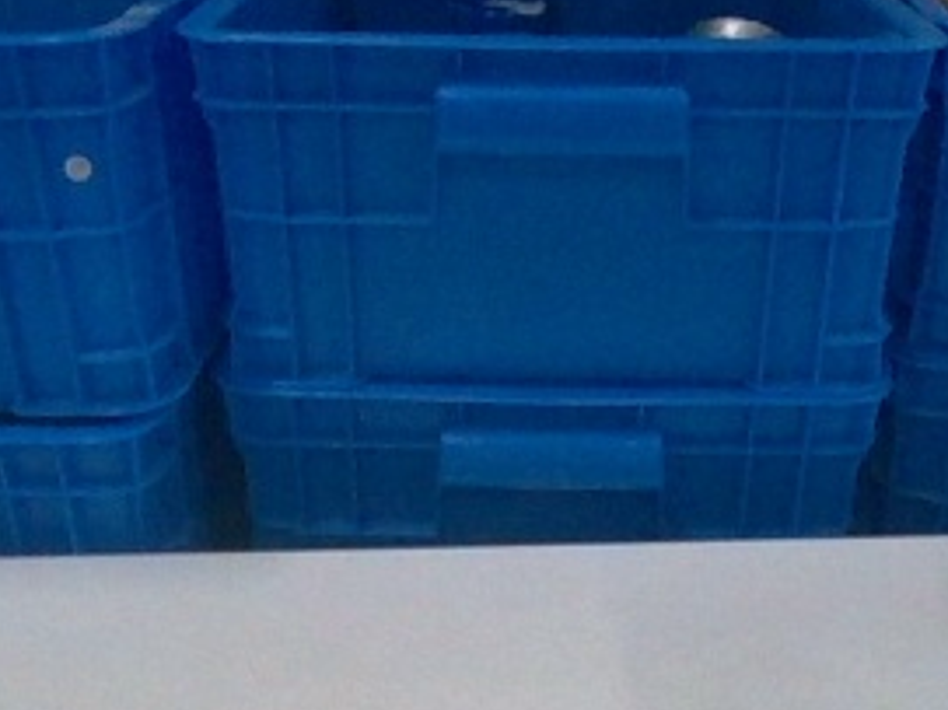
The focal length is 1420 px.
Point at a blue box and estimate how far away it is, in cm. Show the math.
Position in the image: (606, 204)
Edge pixels: (218, 146), (904, 146)
Size in pixels = 904 - 218 = 686 px
Physical size ≈ 29.0 cm
Depth = focal length * physical size / size in pixels = 1420 * 29.0 / 686 = 60.0 cm
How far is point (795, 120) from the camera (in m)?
0.592
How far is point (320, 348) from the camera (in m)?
0.645
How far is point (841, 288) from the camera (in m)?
0.636
